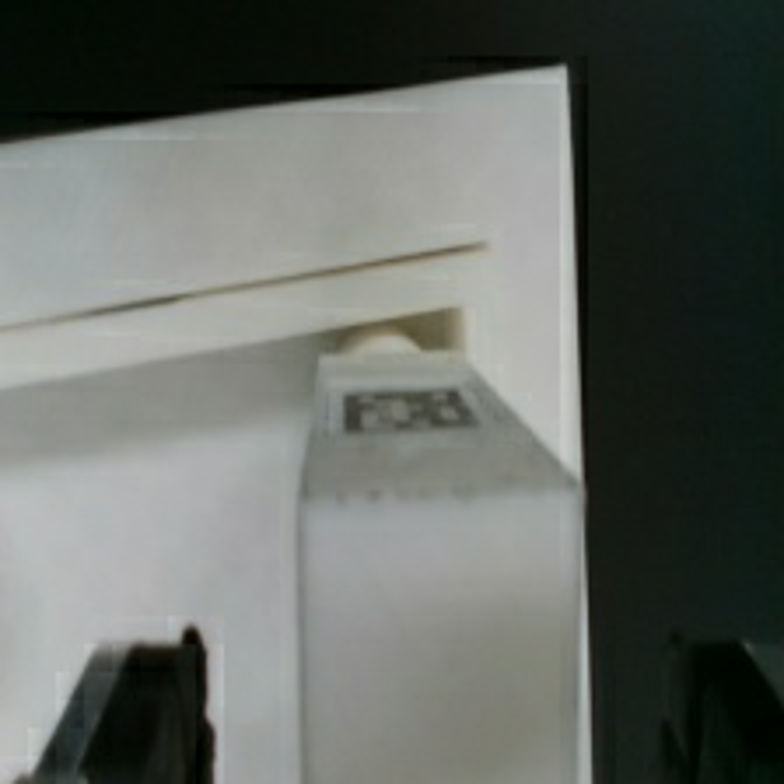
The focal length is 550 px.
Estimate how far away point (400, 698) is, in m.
0.061
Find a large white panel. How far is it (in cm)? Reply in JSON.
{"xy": [159, 456], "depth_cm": 14.0}
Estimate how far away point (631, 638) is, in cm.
16.5
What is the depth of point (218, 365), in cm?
14.0
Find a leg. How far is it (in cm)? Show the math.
Pixel: (428, 526)
Edge pixels: (302, 565), (582, 565)
Apparent size = 582 - 302 = 280 px
True size ≈ 3.2 cm
Depth = focal length · true size / apparent size = 550 · 3.2 / 280 = 6.3 cm
